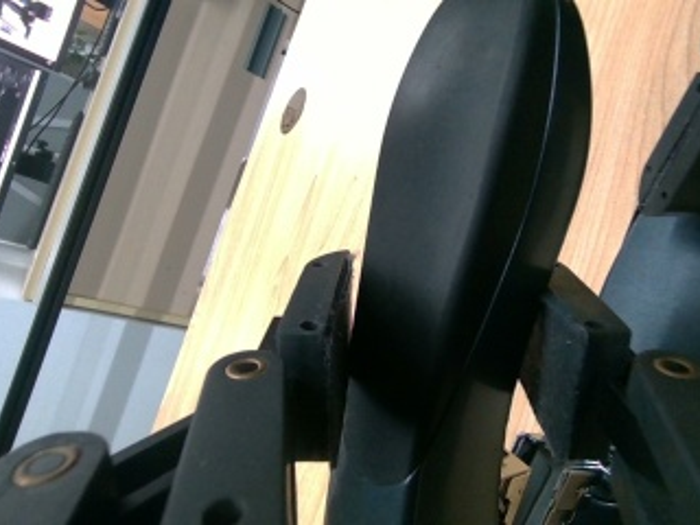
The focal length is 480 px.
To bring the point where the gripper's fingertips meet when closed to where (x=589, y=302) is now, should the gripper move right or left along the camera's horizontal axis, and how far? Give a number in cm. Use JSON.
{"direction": "right", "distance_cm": 2.2}

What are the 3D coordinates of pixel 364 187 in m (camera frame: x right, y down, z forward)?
(0.011, -0.053, 0.332)

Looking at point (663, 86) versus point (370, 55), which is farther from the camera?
point (370, 55)

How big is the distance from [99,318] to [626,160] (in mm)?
1425

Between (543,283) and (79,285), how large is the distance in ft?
4.86

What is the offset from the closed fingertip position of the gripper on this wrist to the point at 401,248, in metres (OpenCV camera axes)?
(-0.009, -0.009, -0.040)

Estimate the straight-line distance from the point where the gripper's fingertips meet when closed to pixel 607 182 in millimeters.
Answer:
117

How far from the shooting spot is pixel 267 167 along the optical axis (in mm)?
494

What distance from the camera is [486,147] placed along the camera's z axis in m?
0.06

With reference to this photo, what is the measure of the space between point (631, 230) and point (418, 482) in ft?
0.42

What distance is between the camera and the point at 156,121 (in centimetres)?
136.7

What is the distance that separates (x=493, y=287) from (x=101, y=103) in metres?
1.31

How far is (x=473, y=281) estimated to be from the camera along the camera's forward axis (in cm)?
6.4

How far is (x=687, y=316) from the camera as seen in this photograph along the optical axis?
0.442 feet

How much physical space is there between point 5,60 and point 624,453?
6.312 ft

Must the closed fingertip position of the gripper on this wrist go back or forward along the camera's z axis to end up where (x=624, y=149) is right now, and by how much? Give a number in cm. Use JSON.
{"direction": "forward", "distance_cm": 6.7}

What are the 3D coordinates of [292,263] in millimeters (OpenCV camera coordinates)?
(-46, 1, 390)

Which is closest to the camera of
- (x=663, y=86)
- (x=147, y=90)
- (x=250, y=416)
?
(x=250, y=416)

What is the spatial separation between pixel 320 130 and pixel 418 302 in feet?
1.21

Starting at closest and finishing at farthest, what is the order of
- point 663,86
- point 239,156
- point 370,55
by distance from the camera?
point 663,86 < point 370,55 < point 239,156

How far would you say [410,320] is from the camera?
0.07 metres

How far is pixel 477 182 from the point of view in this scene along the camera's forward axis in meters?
0.06

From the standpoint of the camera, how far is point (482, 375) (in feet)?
0.23

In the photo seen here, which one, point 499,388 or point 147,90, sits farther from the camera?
point 147,90

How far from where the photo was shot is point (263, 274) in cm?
42.9

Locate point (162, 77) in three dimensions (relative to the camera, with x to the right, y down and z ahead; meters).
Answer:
(-0.517, -0.514, 1.350)

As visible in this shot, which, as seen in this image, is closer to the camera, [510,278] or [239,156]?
[510,278]
